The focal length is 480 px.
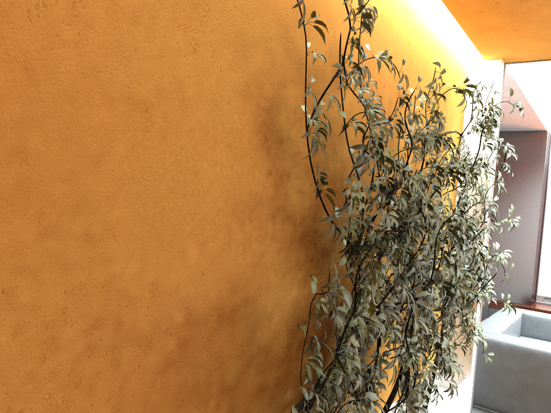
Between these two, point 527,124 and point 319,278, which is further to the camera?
point 527,124

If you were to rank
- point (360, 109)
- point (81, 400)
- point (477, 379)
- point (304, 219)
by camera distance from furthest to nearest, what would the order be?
point (477, 379) > point (360, 109) > point (304, 219) > point (81, 400)

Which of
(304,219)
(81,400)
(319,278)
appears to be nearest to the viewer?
(81,400)

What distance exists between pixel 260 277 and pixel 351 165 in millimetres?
859

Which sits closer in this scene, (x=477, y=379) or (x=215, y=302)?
(x=215, y=302)

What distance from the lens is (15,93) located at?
3.49 feet

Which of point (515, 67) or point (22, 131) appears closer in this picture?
point (22, 131)

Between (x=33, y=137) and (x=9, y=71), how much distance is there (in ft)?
0.49

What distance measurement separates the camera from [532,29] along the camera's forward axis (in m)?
3.24

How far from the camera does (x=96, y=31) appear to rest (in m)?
1.21

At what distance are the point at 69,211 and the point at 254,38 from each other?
3.01 feet

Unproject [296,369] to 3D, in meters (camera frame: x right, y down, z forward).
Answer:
(0.09, 0.73, 2.14)

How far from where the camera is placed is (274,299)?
195 cm

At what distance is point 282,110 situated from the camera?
1891mm

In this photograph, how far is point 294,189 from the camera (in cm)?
201

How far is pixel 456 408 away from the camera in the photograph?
11.8 ft

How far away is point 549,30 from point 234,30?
8.65 ft

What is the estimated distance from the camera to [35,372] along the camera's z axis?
1.15 metres

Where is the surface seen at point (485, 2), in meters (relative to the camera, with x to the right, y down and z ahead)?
(1.29, -1.25, 2.93)

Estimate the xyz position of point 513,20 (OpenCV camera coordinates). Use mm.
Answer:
(1566, -1223, 3139)

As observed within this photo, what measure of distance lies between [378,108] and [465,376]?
282cm

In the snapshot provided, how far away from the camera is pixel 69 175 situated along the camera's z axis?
1.18 m

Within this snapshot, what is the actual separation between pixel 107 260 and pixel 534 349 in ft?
13.0
